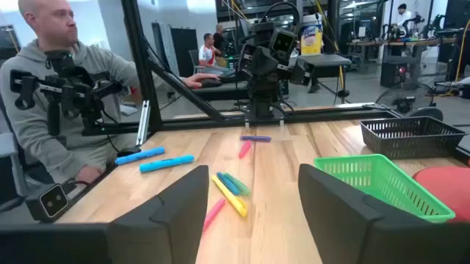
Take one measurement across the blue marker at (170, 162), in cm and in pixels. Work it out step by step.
Real span ≈ 12.1 cm
Edges: (139, 169), (193, 157)
Apparent span = √((193 - 139)² + (169 - 157)²) = 55 px
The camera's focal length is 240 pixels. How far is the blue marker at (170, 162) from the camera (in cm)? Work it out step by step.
Distance = focal length · real span / apparent span = 240 · 12.1 / 55 = 52.8 cm
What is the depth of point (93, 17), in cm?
425.8
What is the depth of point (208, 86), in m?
1.161
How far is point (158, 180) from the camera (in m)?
0.497
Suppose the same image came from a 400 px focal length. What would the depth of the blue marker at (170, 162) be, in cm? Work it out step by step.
Distance = focal length · real span / apparent span = 400 · 12.1 / 55 = 88.0 cm
